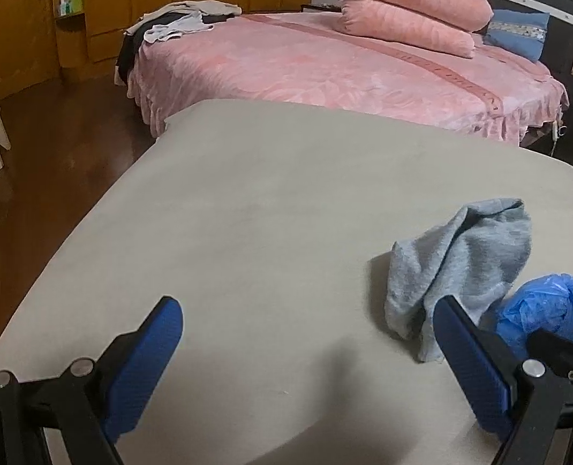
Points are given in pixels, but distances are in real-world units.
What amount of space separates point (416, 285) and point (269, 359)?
0.087 metres

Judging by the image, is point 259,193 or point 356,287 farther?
point 259,193

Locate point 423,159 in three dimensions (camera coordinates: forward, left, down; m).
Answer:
(0.325, -0.146, -0.077)

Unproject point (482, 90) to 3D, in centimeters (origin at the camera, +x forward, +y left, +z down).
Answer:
(80.6, -59.2, -42.8)

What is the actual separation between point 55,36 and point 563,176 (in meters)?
3.592

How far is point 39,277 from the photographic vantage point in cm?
18.9

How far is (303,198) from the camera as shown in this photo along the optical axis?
26.7cm

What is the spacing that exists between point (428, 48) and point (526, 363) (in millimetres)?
1424

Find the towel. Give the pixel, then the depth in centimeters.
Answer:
(456, 264), 15.9 centimeters

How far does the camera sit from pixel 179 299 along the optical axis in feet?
0.620

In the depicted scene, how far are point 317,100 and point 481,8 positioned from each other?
1100 millimetres

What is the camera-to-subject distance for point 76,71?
2.249 metres

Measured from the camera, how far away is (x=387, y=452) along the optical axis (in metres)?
0.125

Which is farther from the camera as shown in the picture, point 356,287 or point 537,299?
point 356,287

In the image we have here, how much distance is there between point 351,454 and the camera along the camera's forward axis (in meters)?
0.125

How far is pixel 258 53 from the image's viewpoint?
0.803 m

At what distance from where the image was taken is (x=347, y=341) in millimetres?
173

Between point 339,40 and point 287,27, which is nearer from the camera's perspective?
point 339,40

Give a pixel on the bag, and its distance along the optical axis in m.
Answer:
(552, 312), 0.139 m
